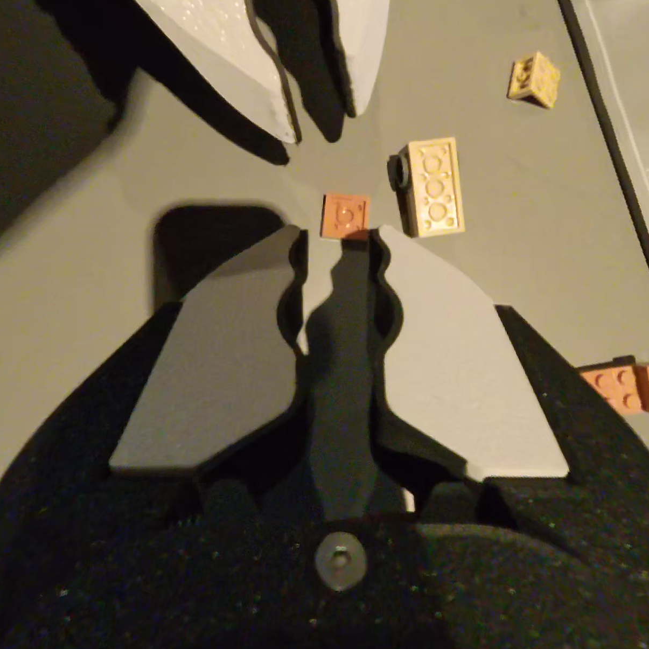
| camera depth of the spot at column 525, row 232 | 16 cm |
| the spot at column 84, row 280 to the spot at column 525, row 232 straight line | 16 cm |
| the spot at column 20, row 9 / the spot at column 332, row 349 distance | 17 cm |
| distance to the spot at column 332, row 349 minus distance to the spot at column 495, row 488 | 9 cm |
| the spot at column 337, row 194 to the spot at column 495, row 488 straight line | 11 cm |
| the spot at column 20, row 9 distance from viewpoint | 15 cm |
| the spot at column 84, row 280 depth from viewpoint | 15 cm |
